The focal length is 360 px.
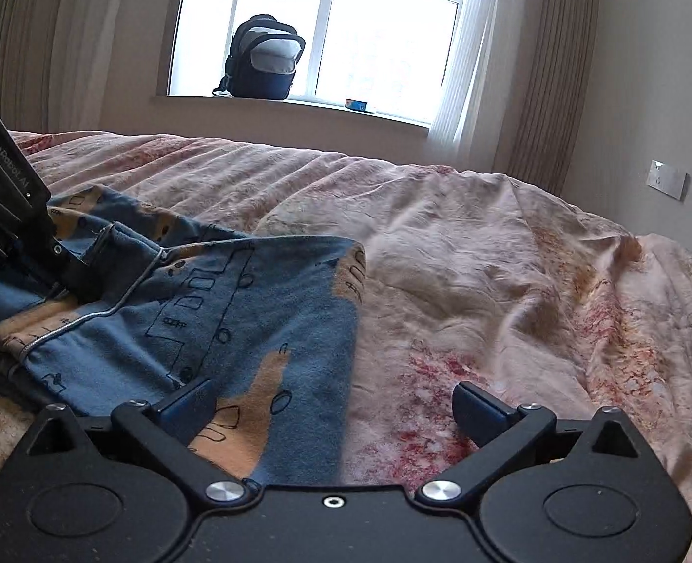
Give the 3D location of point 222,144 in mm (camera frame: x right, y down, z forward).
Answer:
(-163, -183, 448)

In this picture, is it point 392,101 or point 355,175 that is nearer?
point 355,175

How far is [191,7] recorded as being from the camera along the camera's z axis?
1386mm

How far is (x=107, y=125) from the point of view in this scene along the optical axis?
150.6cm

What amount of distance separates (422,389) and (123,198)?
282 millimetres

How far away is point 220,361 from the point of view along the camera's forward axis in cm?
16.1

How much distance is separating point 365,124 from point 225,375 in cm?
155.4

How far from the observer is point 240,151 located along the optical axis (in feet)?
1.391

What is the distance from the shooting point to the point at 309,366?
0.503 ft

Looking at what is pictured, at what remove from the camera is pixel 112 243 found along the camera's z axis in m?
0.201

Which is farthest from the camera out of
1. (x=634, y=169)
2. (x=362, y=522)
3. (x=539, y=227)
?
(x=634, y=169)

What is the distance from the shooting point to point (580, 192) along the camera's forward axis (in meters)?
1.268

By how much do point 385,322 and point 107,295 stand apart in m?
0.167

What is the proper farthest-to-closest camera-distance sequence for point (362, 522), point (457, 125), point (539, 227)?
point (457, 125)
point (539, 227)
point (362, 522)

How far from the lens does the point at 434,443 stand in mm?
140

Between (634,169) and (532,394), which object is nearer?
(532,394)

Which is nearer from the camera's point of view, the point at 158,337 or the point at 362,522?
the point at 362,522

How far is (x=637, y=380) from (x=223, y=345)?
0.260 meters

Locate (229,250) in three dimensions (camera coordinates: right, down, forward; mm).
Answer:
(-74, -20, 225)

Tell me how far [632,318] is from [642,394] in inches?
4.11

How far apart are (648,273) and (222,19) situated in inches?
96.00

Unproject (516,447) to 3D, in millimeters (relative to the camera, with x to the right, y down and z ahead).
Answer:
(37, 35, 67)

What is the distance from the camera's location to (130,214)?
26.1 centimetres
